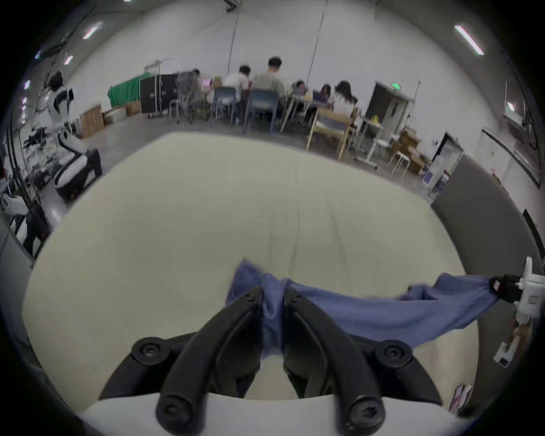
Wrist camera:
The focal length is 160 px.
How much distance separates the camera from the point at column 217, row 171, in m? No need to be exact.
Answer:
0.60
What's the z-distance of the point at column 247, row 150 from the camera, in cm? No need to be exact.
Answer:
79
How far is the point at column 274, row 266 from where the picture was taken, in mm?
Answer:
357
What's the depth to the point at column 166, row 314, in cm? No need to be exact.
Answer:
23
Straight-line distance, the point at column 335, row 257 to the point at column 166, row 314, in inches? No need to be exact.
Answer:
16
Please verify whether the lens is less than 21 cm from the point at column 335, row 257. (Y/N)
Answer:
N
